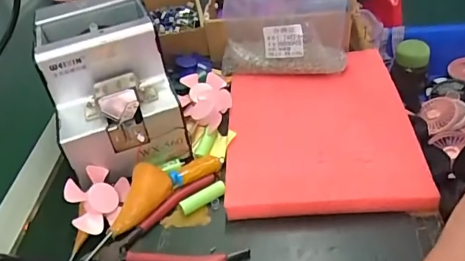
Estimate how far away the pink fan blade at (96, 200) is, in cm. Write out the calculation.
Edges: (106, 168), (77, 229)
True size ≈ 6.7 cm
Apparent size = sqrt((106 - 77)^2 + (229 - 168)^2) = 68 px
Focal length ≈ 450 px
Distance = focal length * true size / apparent size = 450 * 6.7 / 68 = 44.3 cm
